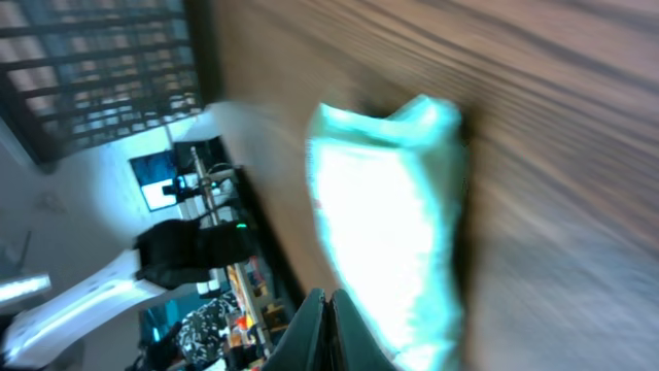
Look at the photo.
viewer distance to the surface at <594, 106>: 7.7 cm
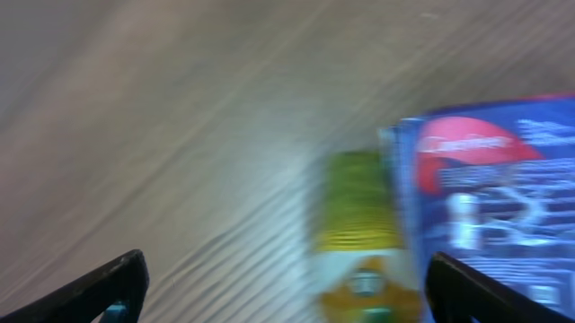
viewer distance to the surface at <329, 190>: 21.7 cm
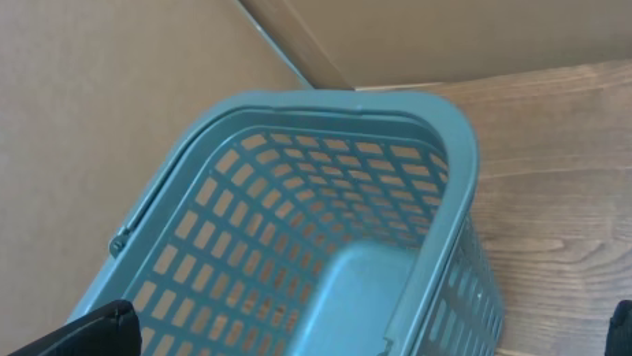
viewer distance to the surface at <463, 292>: 30.1 cm
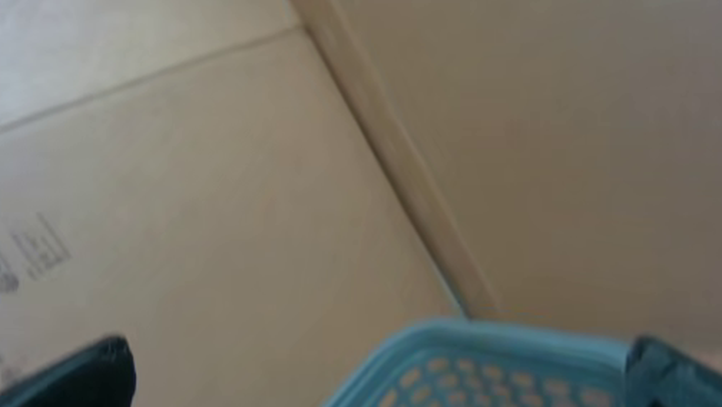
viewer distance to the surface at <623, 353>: 33.4 cm
